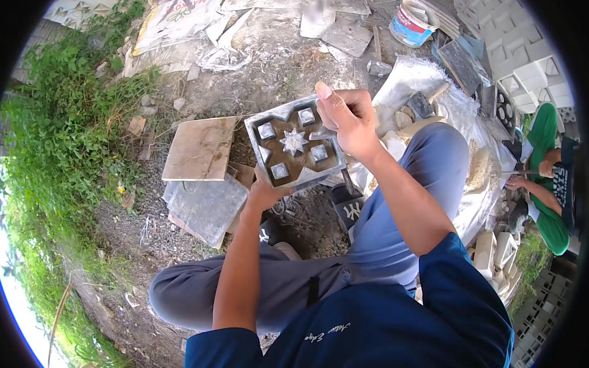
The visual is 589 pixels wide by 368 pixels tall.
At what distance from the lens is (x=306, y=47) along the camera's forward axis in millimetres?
602

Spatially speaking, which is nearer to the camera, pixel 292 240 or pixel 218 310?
pixel 218 310

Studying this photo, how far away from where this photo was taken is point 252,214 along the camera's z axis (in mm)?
424

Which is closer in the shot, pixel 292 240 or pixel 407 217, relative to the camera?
pixel 407 217

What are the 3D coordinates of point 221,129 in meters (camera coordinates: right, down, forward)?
(-0.255, -0.193, 0.631)

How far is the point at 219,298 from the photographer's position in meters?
0.282

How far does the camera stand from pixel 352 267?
1.373 ft

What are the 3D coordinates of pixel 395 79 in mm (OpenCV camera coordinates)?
(388, -404, 600)

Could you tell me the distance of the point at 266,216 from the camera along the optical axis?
66.4 cm

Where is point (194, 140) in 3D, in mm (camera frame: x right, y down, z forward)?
(-349, -155, 615)

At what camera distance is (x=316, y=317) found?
10.00 inches

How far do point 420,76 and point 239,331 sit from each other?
972 mm

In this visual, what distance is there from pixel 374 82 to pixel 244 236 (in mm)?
684

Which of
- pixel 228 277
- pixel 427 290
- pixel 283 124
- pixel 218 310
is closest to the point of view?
pixel 427 290

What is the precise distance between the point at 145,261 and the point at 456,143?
46.04 inches

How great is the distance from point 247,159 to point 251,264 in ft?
1.383

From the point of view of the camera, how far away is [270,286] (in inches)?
15.35

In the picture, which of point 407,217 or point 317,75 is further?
point 317,75

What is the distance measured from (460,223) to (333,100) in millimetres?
887

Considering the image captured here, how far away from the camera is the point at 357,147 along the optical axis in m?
0.233

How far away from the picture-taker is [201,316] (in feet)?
0.895

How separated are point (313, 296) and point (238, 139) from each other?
1.846ft

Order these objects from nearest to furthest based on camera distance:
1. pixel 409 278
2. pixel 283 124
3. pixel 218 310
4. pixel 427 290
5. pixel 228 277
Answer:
pixel 427 290 → pixel 218 310 → pixel 228 277 → pixel 409 278 → pixel 283 124
